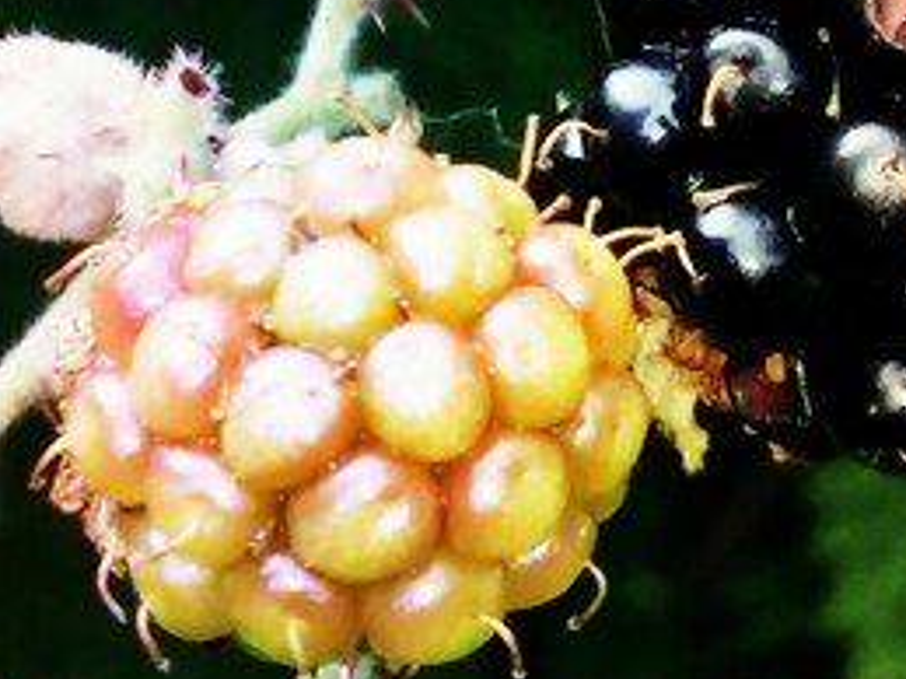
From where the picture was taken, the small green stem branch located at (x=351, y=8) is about 121 mm away.
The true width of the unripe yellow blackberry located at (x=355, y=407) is 15 mm.
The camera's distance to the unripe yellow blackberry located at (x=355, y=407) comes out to 110 mm.
